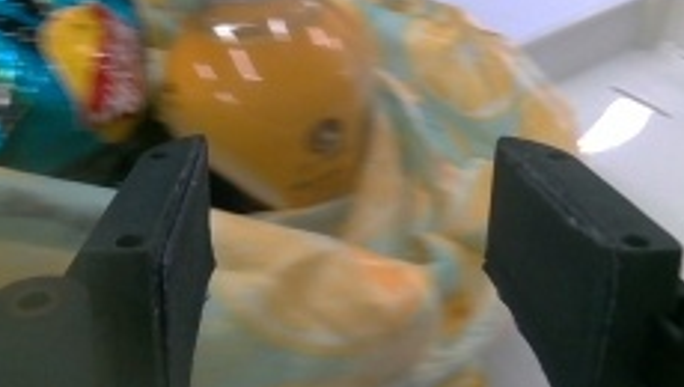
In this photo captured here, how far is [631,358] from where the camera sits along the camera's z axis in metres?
0.076

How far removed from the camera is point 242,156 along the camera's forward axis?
6.32 inches

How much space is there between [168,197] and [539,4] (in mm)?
403

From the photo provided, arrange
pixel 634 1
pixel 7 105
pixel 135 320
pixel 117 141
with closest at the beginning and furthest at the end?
pixel 135 320, pixel 7 105, pixel 117 141, pixel 634 1

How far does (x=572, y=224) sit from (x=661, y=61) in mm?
337

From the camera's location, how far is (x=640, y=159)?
313 millimetres

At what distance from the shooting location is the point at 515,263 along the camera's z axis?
94mm

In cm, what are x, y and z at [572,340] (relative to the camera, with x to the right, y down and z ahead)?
(2.7, 1.8, 8.1)

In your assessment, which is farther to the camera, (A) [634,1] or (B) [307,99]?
(A) [634,1]

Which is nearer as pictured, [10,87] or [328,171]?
[10,87]

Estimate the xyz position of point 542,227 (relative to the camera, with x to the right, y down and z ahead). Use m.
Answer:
(0.026, 0.004, 0.087)

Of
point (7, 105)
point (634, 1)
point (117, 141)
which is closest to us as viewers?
point (7, 105)

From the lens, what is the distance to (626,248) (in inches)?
2.86

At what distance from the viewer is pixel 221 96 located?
0.155m

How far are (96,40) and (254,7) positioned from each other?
0.039 m

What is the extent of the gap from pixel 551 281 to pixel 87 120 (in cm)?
10.4

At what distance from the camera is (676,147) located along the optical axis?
1.040 ft

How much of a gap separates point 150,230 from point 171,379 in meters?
0.017

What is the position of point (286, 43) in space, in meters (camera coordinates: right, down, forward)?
(-0.013, -0.036, 0.153)

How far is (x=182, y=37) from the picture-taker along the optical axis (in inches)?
6.32

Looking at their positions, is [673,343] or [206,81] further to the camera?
[206,81]

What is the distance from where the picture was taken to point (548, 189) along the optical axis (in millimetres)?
87

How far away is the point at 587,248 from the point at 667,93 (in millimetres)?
312
